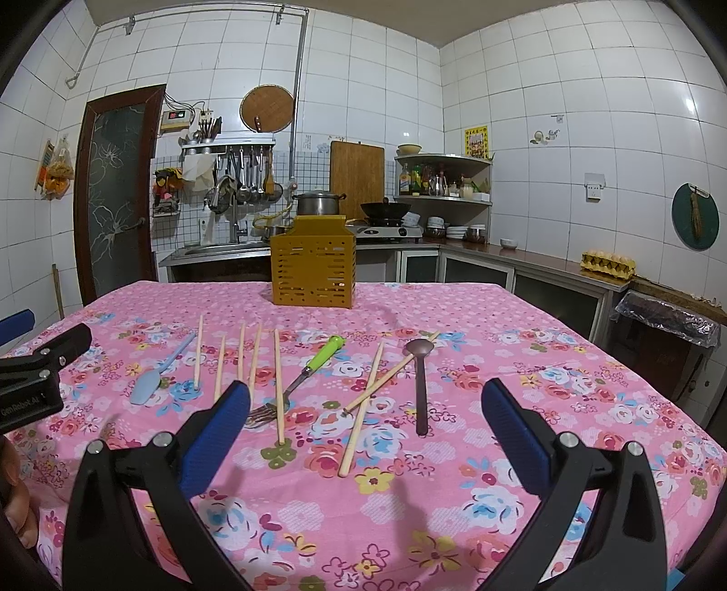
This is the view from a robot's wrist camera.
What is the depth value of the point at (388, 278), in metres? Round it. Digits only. 1.60
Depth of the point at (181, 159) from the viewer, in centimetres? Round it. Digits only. 129
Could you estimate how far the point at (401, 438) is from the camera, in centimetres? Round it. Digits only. 20
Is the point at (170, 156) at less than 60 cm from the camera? No
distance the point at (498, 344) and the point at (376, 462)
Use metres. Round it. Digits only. 0.26
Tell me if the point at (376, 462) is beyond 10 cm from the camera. Yes
